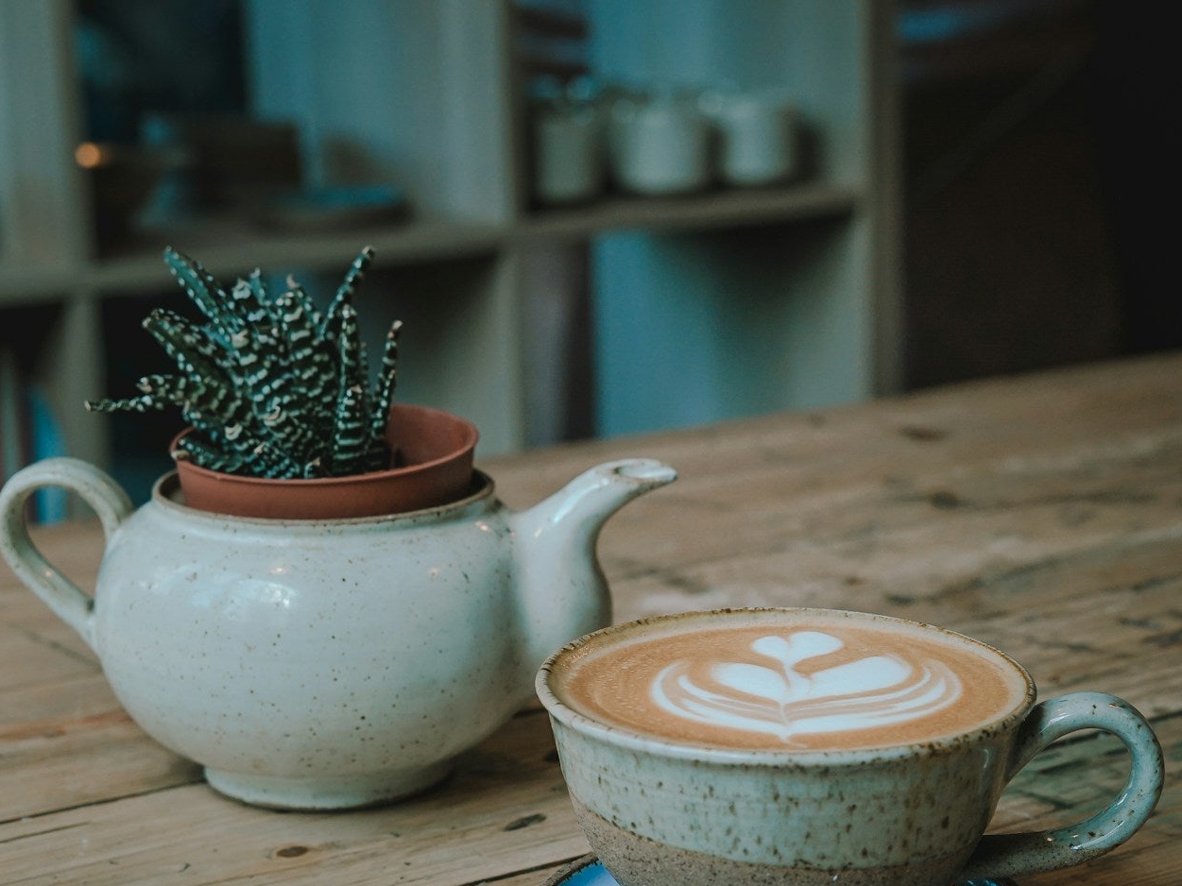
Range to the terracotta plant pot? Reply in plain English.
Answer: The camera is 0.813 m from the terracotta plant pot.
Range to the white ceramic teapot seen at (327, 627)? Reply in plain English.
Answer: The camera is 0.799 m from the white ceramic teapot seen at (327, 627).
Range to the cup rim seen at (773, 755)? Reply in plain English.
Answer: The camera is 0.657 m from the cup rim seen at (773, 755).
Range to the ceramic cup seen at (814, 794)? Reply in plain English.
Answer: The camera is 0.661 m from the ceramic cup seen at (814, 794).
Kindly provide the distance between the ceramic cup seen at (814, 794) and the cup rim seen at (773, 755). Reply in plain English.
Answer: Around 0.014 m.
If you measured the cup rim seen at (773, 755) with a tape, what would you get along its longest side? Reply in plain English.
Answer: I'd put the cup rim seen at (773, 755) at 0.115 m.
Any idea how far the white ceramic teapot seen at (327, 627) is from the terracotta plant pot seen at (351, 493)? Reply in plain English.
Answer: Approximately 0.041 m.
